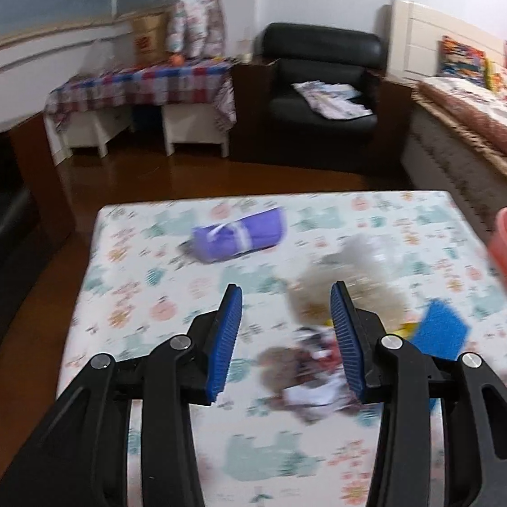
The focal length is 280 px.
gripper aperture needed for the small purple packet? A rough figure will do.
approximately 35 millimeters
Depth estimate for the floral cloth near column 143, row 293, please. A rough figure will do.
approximately 240 millimeters
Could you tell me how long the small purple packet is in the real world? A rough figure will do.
approximately 104 millimeters
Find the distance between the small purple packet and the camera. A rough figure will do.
approximately 291 millimeters
